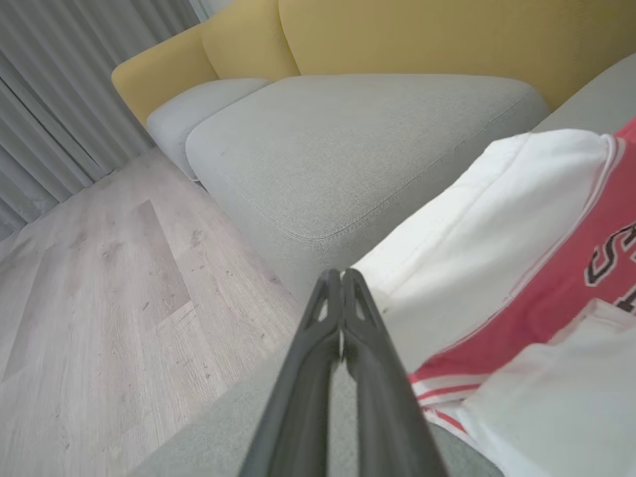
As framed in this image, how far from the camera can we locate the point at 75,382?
3.180 feet

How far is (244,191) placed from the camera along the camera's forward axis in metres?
0.677

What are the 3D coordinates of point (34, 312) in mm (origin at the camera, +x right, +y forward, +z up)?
(-1234, 1434, -322)

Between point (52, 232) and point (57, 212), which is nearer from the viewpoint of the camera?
point (52, 232)

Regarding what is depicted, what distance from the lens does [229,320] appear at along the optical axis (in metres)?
0.916

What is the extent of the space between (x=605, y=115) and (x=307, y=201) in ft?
1.309

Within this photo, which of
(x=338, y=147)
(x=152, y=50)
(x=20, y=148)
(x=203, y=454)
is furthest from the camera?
(x=20, y=148)

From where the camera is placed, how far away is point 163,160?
2517 mm

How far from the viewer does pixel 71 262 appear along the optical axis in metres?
1.695

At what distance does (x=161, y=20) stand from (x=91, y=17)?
49.6cm

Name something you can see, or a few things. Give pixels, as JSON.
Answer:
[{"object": "white shoulder panel", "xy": [486, 219]}]

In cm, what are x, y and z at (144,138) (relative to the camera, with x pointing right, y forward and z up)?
(-151.7, 295.7, 88.1)

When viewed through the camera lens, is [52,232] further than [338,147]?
Yes

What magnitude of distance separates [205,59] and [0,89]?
1.562 metres

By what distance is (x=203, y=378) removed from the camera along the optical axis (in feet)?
2.604

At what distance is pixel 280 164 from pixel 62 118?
2883 millimetres

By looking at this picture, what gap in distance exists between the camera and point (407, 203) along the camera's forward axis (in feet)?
1.579

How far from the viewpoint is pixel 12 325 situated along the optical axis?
4.690 ft
